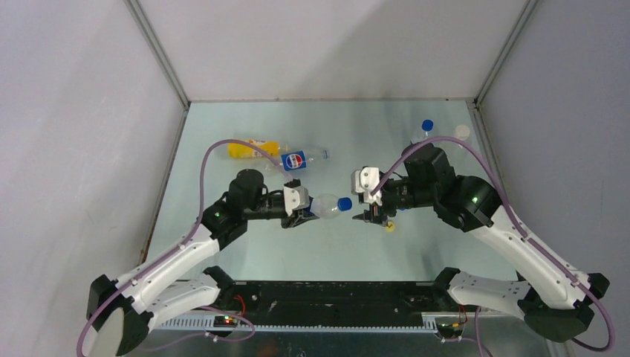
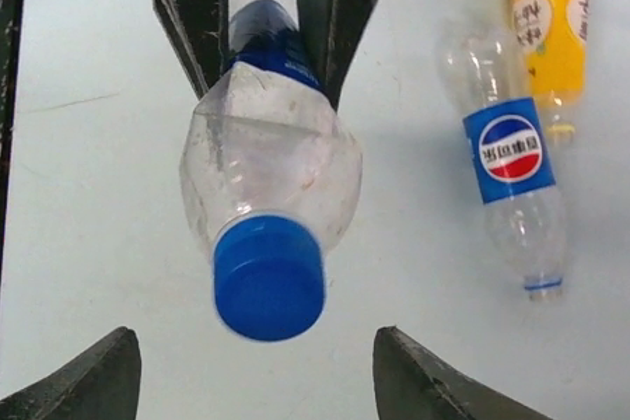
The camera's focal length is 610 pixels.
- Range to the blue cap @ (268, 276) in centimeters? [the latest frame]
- 15.2 cm.
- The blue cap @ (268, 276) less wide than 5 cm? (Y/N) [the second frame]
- Y.
